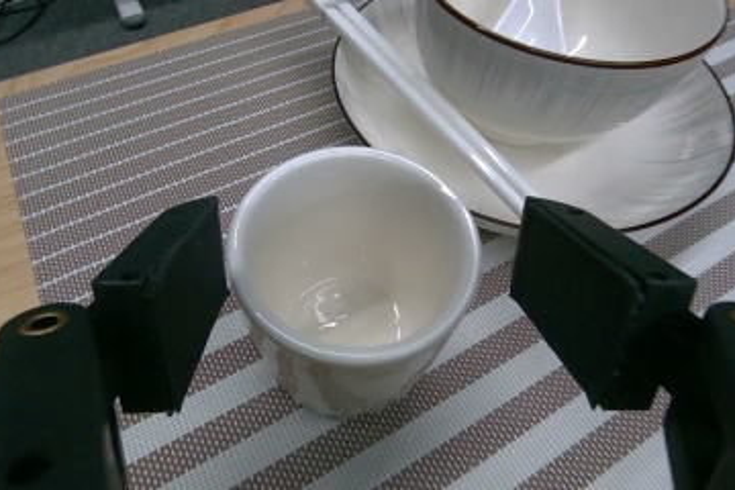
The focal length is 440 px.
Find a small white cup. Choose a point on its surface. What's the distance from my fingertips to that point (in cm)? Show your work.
Where the fingertips would meet: pixel (362, 226), depth: about 10.8 cm
Small white cup: pixel (354, 246), depth: about 16.0 cm
Forward = object depth - fingertip depth = 16.0 - 10.8 = 5.2 cm
Right of the fingertips: about -0.1 cm
Down from the fingertips: about 0.5 cm
Total distance = sqrt(forward^2 + right^2 + down^2) = sqrt(5.2^2 + (-0.1)^2 + 0.5^2) = 5.2 cm
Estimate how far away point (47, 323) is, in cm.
7.1
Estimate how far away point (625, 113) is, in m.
0.162
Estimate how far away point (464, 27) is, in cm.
15.2
